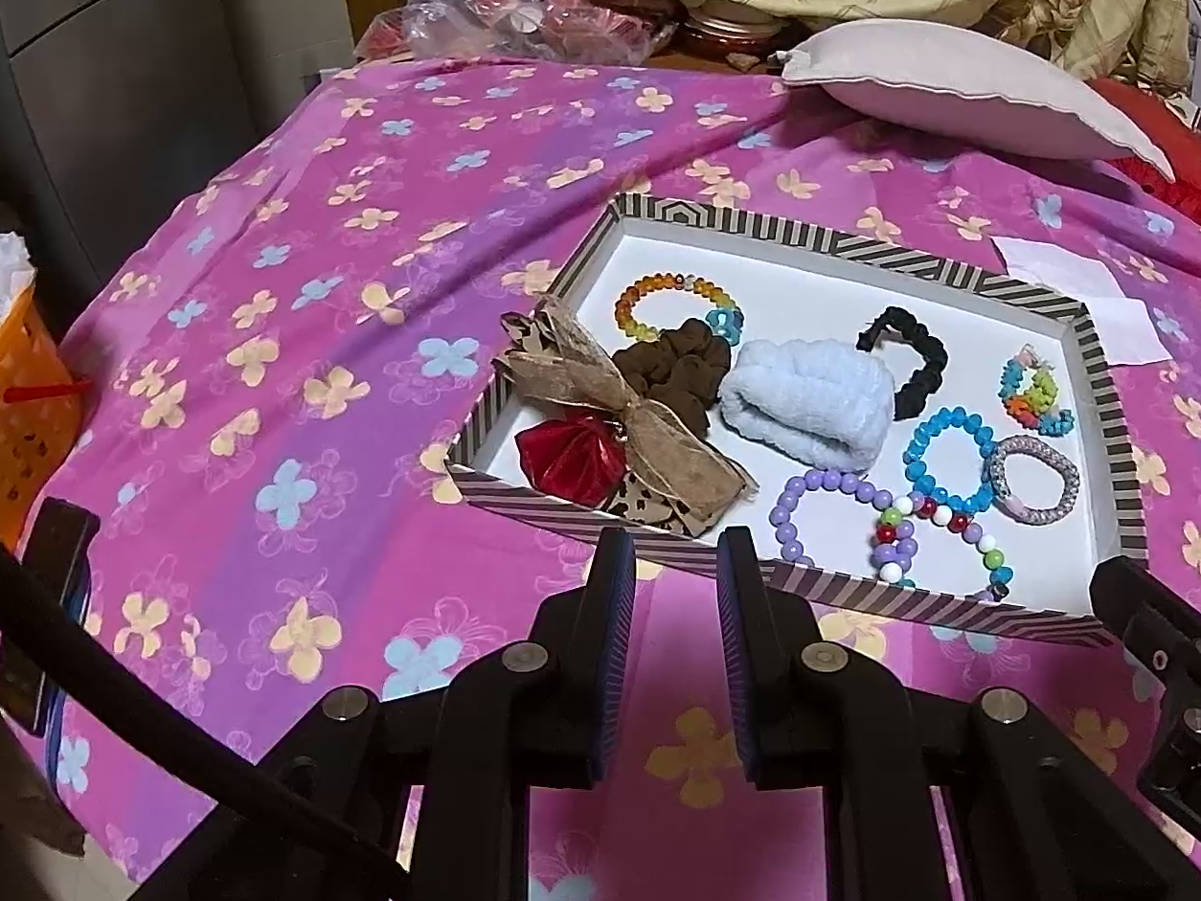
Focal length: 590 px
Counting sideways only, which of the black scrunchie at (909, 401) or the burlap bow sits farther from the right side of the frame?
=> the burlap bow
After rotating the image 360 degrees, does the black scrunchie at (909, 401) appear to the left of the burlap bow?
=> no
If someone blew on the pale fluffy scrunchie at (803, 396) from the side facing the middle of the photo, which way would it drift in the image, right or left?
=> right
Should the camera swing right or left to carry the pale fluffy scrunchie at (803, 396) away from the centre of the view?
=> left
